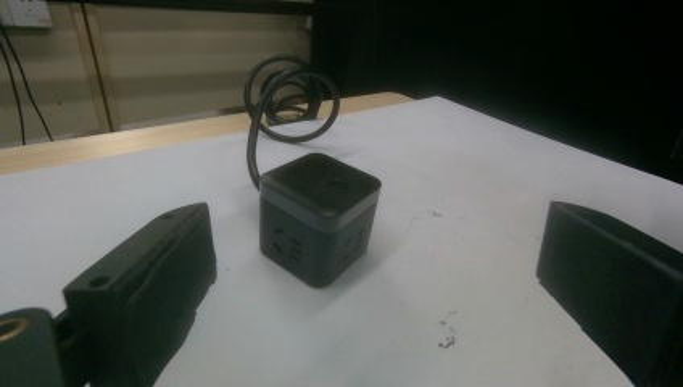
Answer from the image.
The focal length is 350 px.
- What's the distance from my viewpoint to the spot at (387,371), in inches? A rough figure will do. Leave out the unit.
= 7
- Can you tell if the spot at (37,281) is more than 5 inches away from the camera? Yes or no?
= yes
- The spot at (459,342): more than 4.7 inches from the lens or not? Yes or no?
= yes
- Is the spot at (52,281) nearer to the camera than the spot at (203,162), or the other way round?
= spot at (52,281)
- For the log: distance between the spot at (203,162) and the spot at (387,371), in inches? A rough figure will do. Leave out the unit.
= 10
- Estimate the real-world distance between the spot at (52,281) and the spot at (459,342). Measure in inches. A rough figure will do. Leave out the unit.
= 9
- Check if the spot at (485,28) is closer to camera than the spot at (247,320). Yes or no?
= no
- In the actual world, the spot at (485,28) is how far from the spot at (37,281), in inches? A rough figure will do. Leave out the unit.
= 36
